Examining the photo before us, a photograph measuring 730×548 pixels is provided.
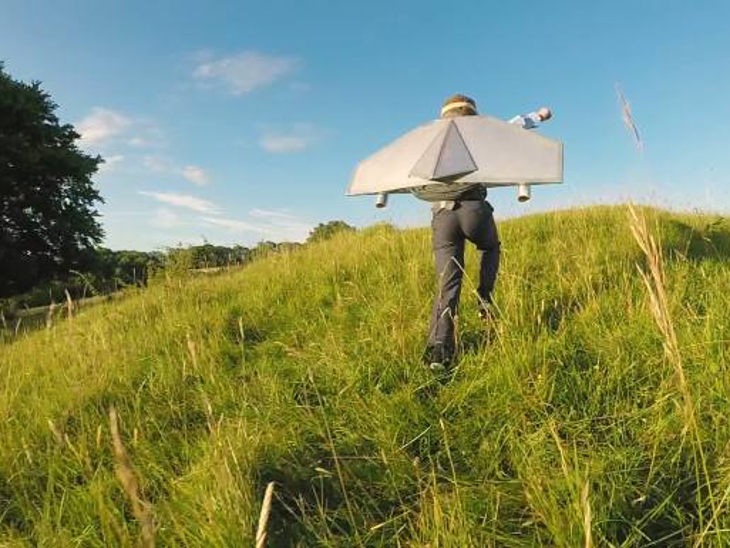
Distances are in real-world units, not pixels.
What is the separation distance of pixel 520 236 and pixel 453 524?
611cm

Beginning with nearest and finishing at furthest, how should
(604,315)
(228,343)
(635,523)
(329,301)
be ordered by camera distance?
(635,523) → (604,315) → (228,343) → (329,301)

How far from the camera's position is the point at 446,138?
348 centimetres

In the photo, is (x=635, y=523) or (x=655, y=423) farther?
(x=655, y=423)

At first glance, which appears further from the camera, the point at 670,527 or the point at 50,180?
the point at 50,180

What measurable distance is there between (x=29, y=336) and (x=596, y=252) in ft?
25.7

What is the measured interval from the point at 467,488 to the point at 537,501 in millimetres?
318

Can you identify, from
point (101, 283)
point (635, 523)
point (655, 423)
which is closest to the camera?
point (635, 523)

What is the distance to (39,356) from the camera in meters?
5.22

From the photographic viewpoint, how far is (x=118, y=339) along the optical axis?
517 cm

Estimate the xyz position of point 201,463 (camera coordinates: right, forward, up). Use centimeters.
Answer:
(-90, 273, -104)

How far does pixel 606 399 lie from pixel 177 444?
2671 mm

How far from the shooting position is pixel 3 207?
17.7 metres

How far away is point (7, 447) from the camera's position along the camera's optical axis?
10.8ft

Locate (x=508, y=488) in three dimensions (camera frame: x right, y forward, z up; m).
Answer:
(0.69, 2.43, -1.03)

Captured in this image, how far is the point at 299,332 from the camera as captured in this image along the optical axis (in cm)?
491

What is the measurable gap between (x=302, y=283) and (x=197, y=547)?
438cm

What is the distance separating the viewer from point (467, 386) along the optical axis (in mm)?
3309

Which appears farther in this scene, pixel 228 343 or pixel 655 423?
pixel 228 343

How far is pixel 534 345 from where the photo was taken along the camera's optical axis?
3513 mm

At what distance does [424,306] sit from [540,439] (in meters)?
2.38

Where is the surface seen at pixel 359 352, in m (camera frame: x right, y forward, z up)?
(-0.05, 4.03, -0.63)

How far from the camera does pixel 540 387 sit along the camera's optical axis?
3.05 metres
